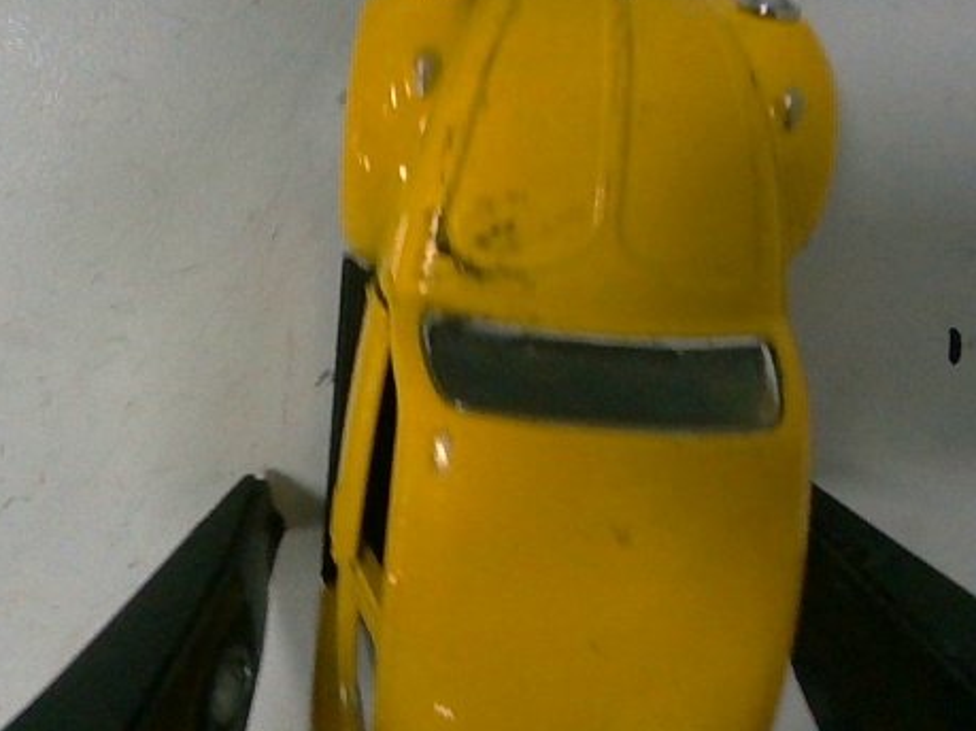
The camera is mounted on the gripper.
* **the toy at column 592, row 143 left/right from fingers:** 0.3 inches to the right
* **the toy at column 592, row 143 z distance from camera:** 2.7 inches
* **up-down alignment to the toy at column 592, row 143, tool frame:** 1.8 inches up
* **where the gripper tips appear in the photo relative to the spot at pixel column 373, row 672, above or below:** above
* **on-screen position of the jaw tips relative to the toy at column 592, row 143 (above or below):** below
